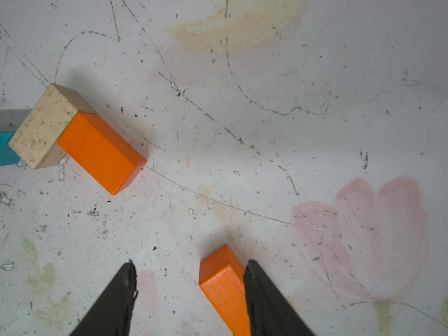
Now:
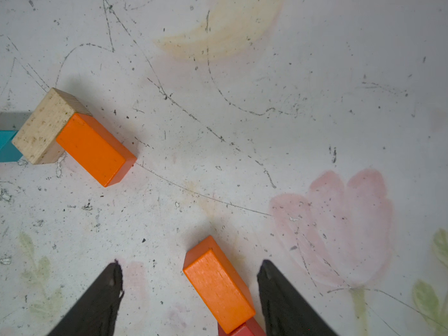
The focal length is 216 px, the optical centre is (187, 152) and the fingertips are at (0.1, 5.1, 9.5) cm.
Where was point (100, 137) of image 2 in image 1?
[107, 140]
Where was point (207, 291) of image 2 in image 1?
[225, 306]
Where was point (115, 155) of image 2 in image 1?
[124, 161]
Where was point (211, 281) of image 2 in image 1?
[230, 297]
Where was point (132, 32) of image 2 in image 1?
[141, 18]
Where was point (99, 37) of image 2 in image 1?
[103, 24]
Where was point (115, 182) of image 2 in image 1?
[124, 187]
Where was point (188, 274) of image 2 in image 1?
[204, 288]
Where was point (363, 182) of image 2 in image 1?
[396, 190]
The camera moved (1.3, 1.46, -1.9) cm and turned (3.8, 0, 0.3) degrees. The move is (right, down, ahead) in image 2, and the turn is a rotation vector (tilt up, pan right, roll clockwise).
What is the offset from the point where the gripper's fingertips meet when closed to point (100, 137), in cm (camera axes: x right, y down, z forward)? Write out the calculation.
In image 1: (107, 140)
Lens distortion: small
Corrected for the turn = (107, 140) rotated by (-3.8, 0, -0.3) degrees = (107, 155)
Shift in y = 155 - 137 = 18 px
Pixels from centre = 155 - 152 = 3 px
Depth = (focal length * move down - pixels from centre * move ahead) / shift = (216 * 1.46 - 3 * (-1.9)) / 18 = (315.36 - (-5.7)) / 18 = 321.06 / 18 = 17.8 cm
Right of the camera = (x - centre x) * depth / focal length = (100 - 187) * 17.8 / 216 = -7.2 cm
Down from the camera = (y - centre y) * depth / focal length = (137 - 152) * 17.8 / 216 = -1.2 cm
From the fingertips = (right, down, depth) - fingertips = (-7.2, -1.2, 17.8) - (0.1, 5.1, 9.5) = (-7.3, -6.3, 8.3) cm
Between the fingers? no
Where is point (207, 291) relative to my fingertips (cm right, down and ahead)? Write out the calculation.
In image 1: (225, 306)
Lens distortion: small
Corrected for the turn = (225, 306) rotated by (-3.8, 0, -0.3) degrees = (228, 328)
Shift in y = 328 - 291 = 37 px
Pixels from centre = 328 - 152 = 176 px
Depth = (focal length * move down - pixels from centre * move ahead) / shift = (216 * 1.46 - 176 * (-1.9)) / 37 = (315.36 - (-334.4)) / 37 = 649.76 / 37 = 17.6 cm
Right of the camera ≈ 1.7 cm
Down from the camera ≈ 10.6 cm
From the fingertips = (right, down, depth) - fingertips = (1.7, 10.6, 17.6) - (0.1, 5.1, 9.5) = (1.6, 5.5, 8.1) cm
Between the fingers? no
